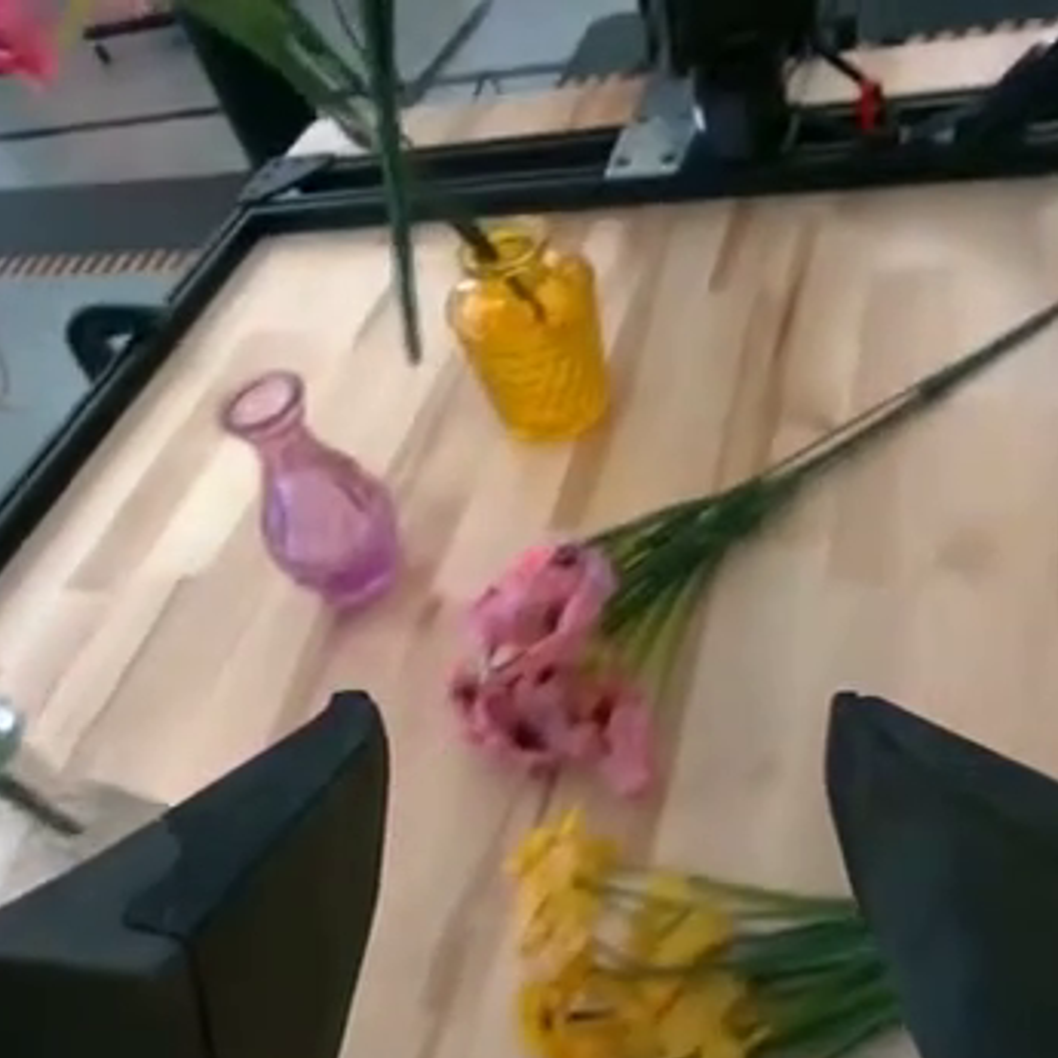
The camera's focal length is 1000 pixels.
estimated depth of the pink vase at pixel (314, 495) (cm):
43.2
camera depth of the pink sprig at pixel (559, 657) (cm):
34.7
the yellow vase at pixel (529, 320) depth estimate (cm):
46.7
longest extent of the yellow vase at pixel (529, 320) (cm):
10.8
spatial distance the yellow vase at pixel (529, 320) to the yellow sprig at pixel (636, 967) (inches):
11.5
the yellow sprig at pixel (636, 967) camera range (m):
0.296
